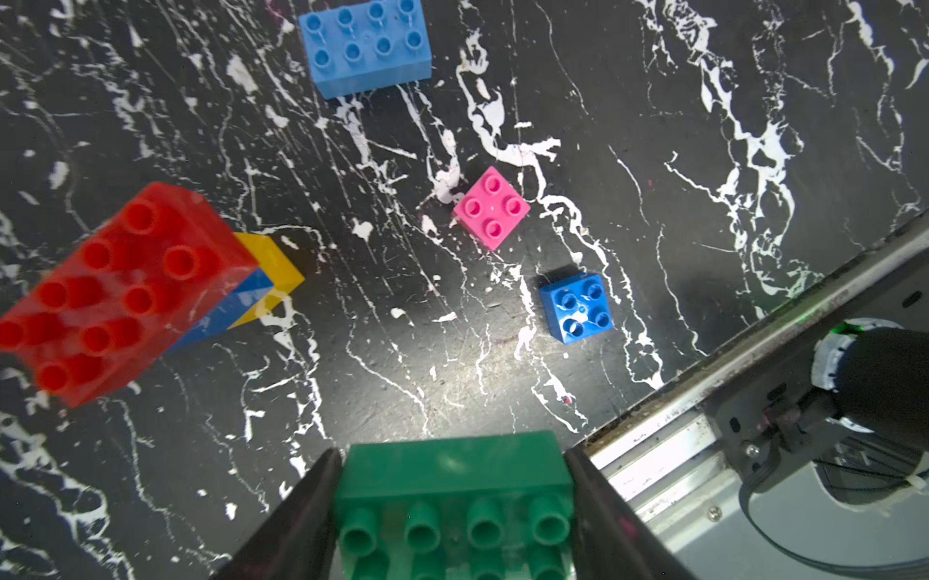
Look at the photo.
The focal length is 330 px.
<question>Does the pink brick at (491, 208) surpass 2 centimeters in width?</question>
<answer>Yes.</answer>
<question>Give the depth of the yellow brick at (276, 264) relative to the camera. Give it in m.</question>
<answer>0.175 meters.</answer>
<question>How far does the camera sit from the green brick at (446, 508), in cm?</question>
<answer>8.4 centimeters.</answer>
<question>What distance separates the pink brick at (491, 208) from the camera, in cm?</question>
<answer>18.1 centimeters.</answer>
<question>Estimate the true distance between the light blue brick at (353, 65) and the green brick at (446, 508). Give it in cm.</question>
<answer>18.8 centimeters.</answer>
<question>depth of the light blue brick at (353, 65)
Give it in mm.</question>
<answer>168 millimeters.</answer>
